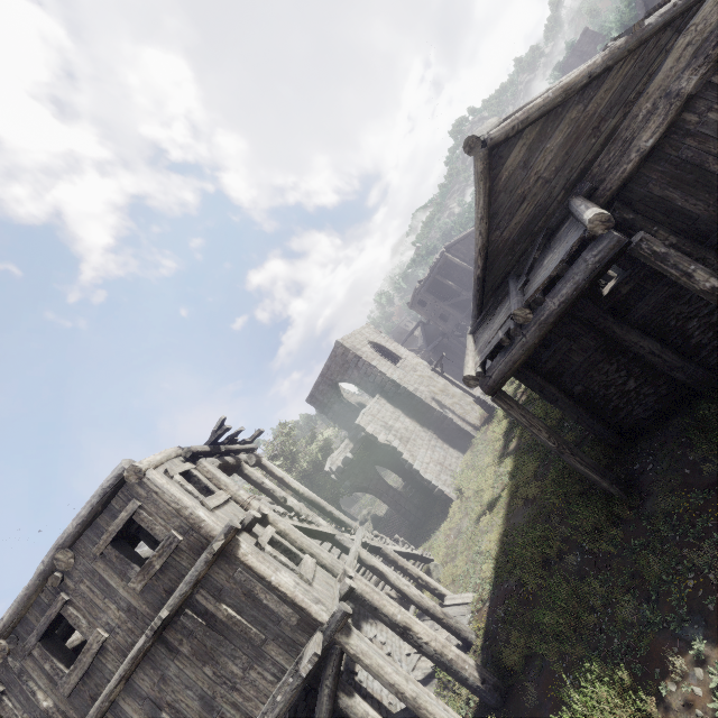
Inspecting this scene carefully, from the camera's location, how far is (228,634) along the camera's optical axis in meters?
7.31

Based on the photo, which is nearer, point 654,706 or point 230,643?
point 654,706

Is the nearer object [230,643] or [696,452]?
[230,643]

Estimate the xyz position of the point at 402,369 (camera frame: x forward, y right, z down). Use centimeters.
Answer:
(2648, 319, 79)

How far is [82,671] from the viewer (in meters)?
7.32

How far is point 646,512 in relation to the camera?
26.2ft

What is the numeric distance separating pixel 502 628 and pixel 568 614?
8.51 feet

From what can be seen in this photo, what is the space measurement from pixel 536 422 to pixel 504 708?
6585mm

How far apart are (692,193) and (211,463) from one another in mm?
13369

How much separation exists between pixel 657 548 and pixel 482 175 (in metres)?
9.00

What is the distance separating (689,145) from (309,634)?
12536 mm

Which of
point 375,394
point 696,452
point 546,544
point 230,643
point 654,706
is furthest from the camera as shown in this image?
point 375,394

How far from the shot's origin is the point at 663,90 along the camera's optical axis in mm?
7137

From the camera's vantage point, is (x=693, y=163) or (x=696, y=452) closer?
(x=693, y=163)

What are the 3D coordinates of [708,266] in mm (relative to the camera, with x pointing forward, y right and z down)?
(7668, 7464, -1977)

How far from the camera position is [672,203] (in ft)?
25.6

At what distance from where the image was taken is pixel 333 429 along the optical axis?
950 inches

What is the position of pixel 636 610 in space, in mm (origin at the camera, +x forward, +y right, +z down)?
(6801, 5260, 4771)

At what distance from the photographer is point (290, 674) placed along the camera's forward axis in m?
7.05

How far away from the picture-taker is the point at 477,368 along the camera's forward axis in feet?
31.0

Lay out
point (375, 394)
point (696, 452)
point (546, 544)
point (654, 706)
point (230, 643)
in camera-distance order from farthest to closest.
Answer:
1. point (375, 394)
2. point (546, 544)
3. point (696, 452)
4. point (230, 643)
5. point (654, 706)

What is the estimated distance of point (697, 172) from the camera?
24.3 ft

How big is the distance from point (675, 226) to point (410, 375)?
19159 millimetres
